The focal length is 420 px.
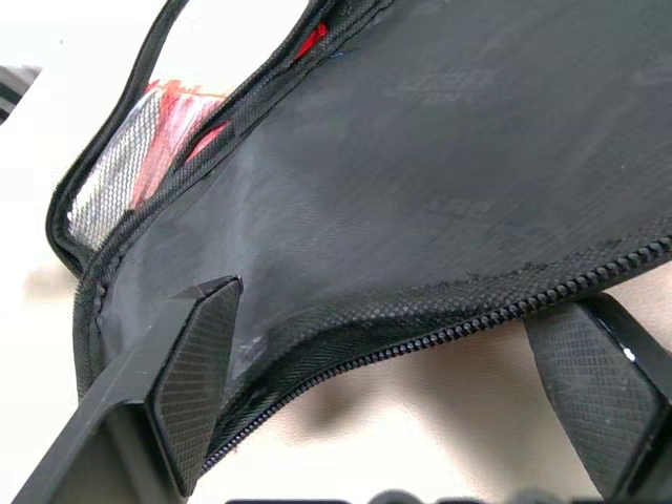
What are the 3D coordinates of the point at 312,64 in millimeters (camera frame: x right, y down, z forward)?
(-8, -87, 192)

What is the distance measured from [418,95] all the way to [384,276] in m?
0.08

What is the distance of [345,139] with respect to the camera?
0.507 ft

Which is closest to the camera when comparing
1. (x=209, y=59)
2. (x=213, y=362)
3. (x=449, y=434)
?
(x=213, y=362)

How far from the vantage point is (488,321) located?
0.08 meters

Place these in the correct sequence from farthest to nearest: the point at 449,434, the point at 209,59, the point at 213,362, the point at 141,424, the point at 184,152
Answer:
1. the point at 209,59
2. the point at 184,152
3. the point at 449,434
4. the point at 213,362
5. the point at 141,424

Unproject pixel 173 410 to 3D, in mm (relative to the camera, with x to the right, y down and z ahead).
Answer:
(-25, 25, 65)

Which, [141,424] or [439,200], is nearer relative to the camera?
[141,424]

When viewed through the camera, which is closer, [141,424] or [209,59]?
[141,424]

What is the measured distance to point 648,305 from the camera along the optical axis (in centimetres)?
9.4

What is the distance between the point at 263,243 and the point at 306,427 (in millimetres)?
60

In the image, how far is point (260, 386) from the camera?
4.20 inches

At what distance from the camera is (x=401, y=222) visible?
11.6cm

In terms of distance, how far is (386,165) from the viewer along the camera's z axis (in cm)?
13.4

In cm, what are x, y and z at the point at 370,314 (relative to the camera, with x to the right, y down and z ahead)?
(0.8, 1.3, 8.6)

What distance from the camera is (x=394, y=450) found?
0.377 feet

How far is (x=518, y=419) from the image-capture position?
0.333ft

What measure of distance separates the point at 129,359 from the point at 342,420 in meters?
0.08

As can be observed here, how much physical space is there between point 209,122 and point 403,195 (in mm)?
115

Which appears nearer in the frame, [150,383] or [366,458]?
[150,383]

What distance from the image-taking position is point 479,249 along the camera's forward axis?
9.7cm

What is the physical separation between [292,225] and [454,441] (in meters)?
0.08

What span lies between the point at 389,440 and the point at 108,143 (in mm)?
226
